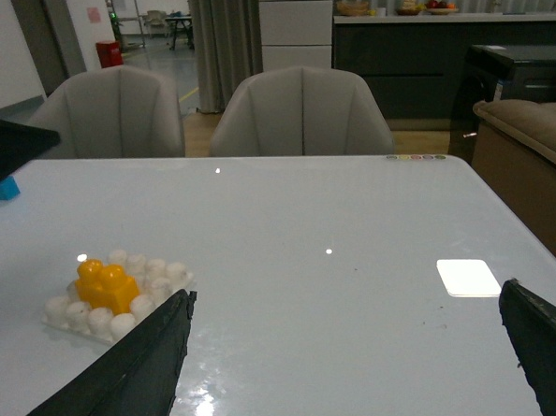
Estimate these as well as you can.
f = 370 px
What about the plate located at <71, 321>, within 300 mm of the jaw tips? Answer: nope
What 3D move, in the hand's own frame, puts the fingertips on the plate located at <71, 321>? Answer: 268 mm left, then 249 mm down, then 222 mm forward
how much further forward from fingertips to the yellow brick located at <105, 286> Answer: 244 mm
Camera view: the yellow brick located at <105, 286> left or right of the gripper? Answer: left
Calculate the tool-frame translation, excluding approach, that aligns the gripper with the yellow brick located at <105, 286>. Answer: 230 mm left, then 216 mm down
